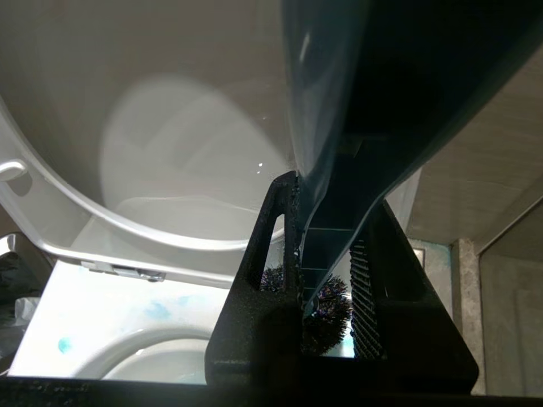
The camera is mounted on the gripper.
How far away does the surface at [48, 186] sit from the point where this was shot?
approximately 32.6 cm

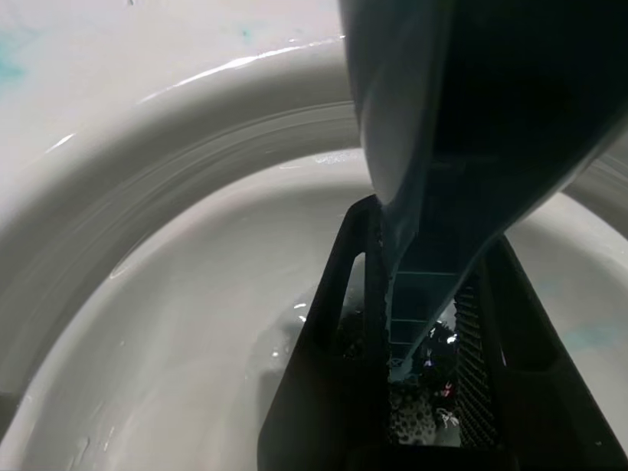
How far away does the surface at [195, 45] sit from the point where this was shot?
approximately 12.1 cm

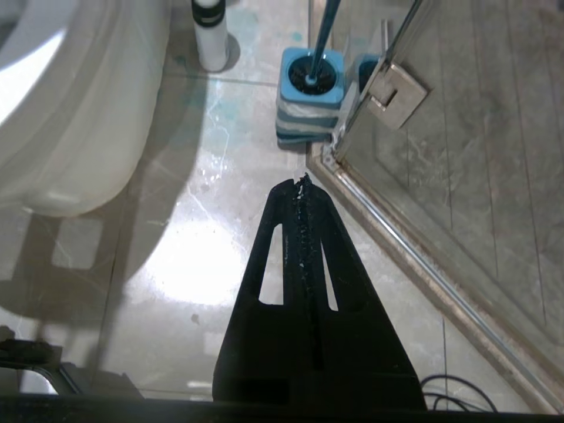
How far away does the cleaner bottle at [210, 35] sit from the point where this was shot?
approximately 67.6 cm

